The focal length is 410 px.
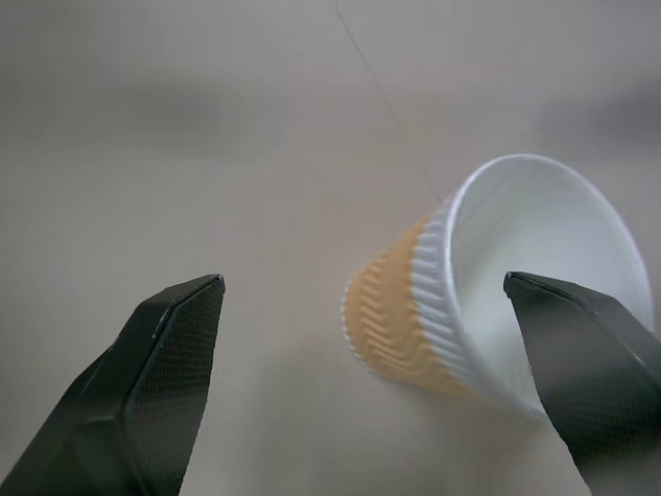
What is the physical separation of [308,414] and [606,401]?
0.350 feet

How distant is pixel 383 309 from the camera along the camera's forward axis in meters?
0.135

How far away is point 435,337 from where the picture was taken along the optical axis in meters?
0.110

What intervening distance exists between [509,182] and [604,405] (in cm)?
7.7

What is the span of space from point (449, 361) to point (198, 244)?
9.9 cm

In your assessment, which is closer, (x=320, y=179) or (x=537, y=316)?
(x=537, y=316)

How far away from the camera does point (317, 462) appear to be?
0.148 m

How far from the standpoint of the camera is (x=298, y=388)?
154mm

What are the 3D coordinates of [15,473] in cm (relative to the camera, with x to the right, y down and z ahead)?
(-4.1, 2.9, 5.3)

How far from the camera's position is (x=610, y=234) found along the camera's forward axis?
0.433 ft

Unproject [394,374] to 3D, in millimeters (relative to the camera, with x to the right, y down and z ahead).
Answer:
(25, 49, 160)

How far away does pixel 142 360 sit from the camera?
6.2 cm

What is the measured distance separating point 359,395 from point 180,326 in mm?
111

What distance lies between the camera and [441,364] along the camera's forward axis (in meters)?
0.114

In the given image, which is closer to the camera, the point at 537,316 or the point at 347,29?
the point at 537,316

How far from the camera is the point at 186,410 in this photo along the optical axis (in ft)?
0.245

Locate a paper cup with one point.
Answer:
[489,285]

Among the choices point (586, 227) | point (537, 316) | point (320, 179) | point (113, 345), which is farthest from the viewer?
point (320, 179)
